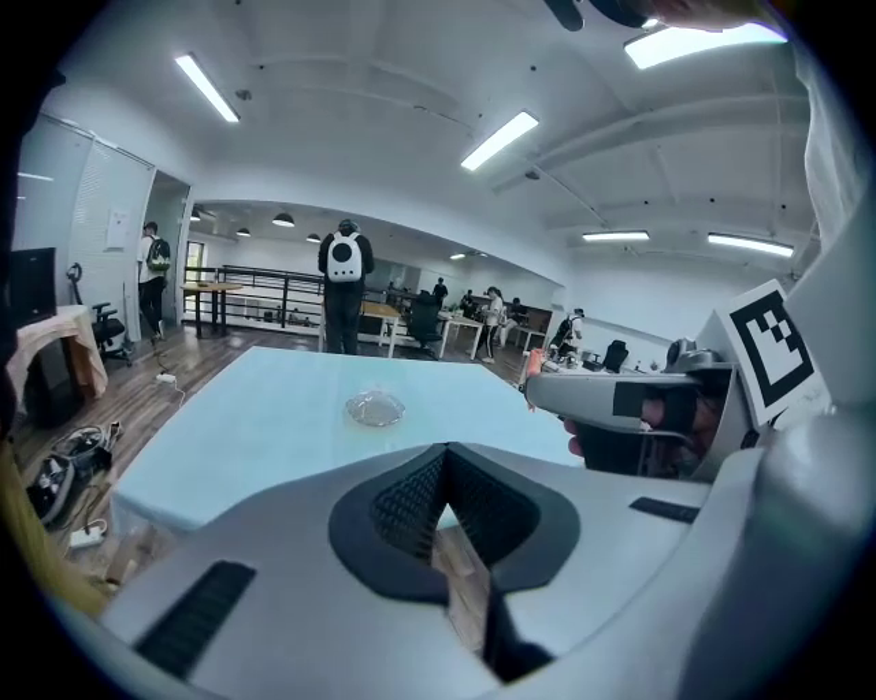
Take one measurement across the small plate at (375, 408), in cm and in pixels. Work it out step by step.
Real size ≈ 16.0 cm
Edges: (346, 408), (404, 408)
Size in the image = 404 − 346 = 58 px
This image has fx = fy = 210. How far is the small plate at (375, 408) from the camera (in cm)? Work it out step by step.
Distance = focal length × real size / size in the image = 210 × 16.0 / 58 = 57.9 cm
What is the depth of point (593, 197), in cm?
248.9
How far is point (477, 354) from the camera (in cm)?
412.5
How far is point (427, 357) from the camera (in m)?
3.259
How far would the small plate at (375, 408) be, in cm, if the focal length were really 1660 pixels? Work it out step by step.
Distance = focal length × real size / size in the image = 1660 × 16.0 / 58 = 457.9 cm
